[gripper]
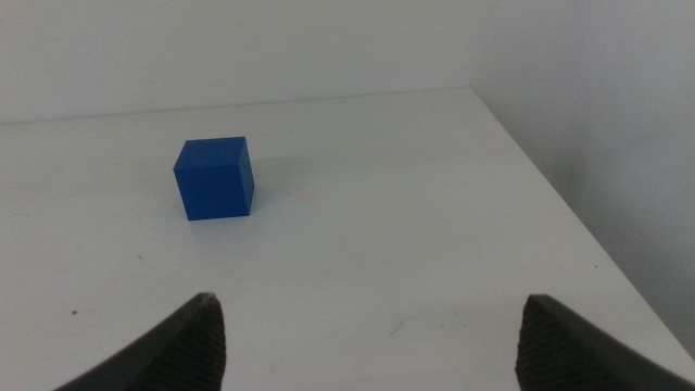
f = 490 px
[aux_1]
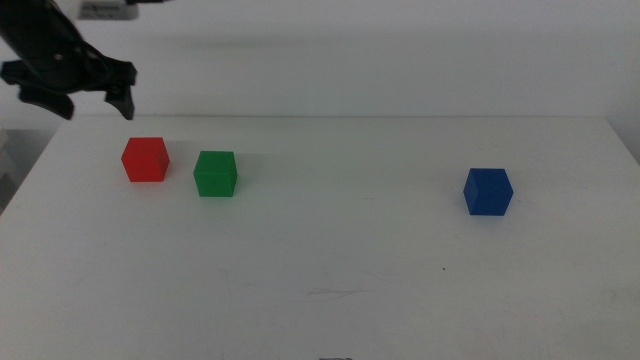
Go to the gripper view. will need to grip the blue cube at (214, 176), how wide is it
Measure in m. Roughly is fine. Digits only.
0.06
